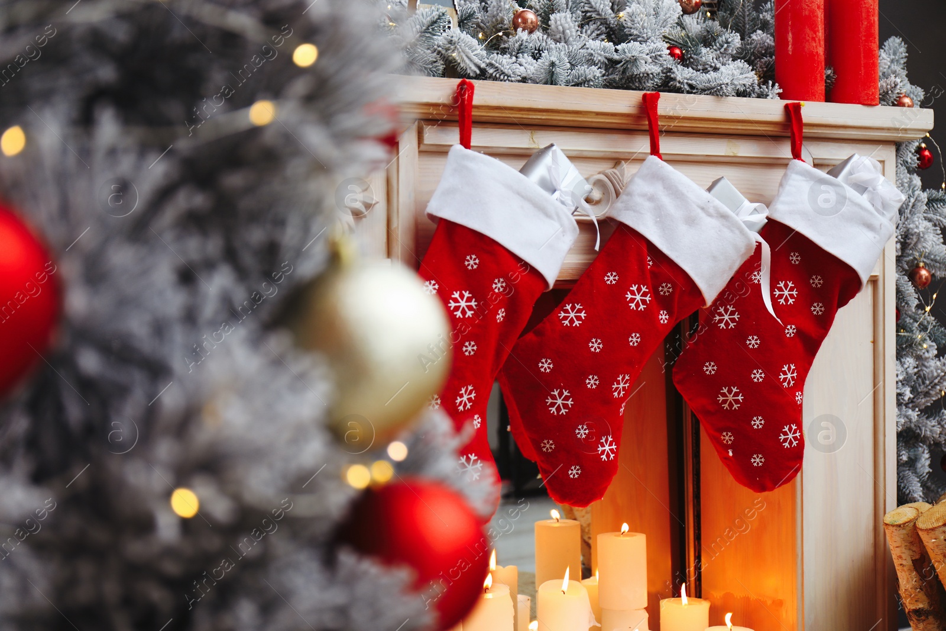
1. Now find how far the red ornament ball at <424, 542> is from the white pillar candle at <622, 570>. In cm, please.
approx. 59.9 centimeters
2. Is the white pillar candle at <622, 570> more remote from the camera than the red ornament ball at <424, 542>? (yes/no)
yes
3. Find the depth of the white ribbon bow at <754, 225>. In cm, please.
approx. 94.2 centimeters
